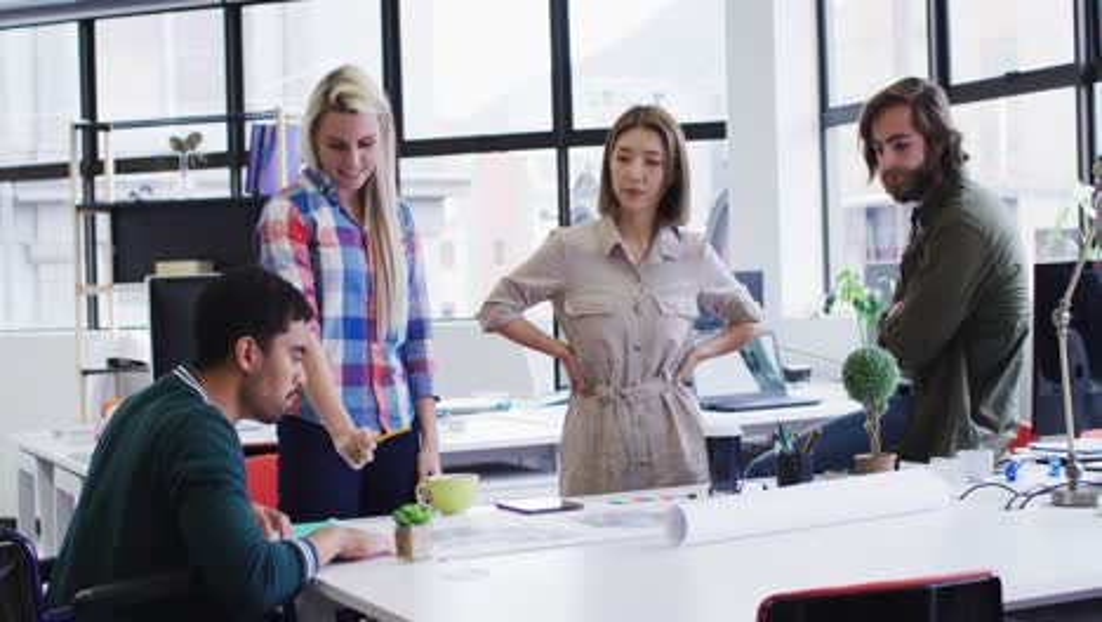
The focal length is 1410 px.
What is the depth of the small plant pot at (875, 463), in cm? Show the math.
Opposite edges: (854, 464), (895, 462)
Physical size ≈ 7.5 cm
Size in the image = √((895 − 854)² + (464 − 462)²) = 41 px
Distance from the camera = focal length × physical size ÷ size in the image = 1410 × 7.5 ÷ 41 = 257.9 cm
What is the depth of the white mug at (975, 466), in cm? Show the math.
Opposite edges: (956, 457), (994, 457)
Physical size ≈ 7.0 cm
Size in the image = 994 − 956 = 38 px
Distance from the camera = focal length × physical size ÷ size in the image = 1410 × 7.0 ÷ 38 = 259.7 cm
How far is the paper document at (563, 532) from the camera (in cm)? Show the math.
Opposite edges: (430, 538), (665, 515)
Physical size ≈ 38.0 cm
Size in the image = √((665 − 430)² + (538 − 515)²) = 236 px
Distance from the camera = focal length × physical size ÷ size in the image = 1410 × 38.0 ÷ 236 = 227.0 cm
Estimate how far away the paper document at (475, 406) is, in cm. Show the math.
Opposite edges: (437, 408), (514, 402)
Physical size ≈ 24.4 cm
Size in the image = √((514 − 437)² + (408 − 402)²) = 77 px
Distance from the camera = focal length × physical size ÷ size in the image = 1410 × 24.4 ÷ 77 = 446.8 cm
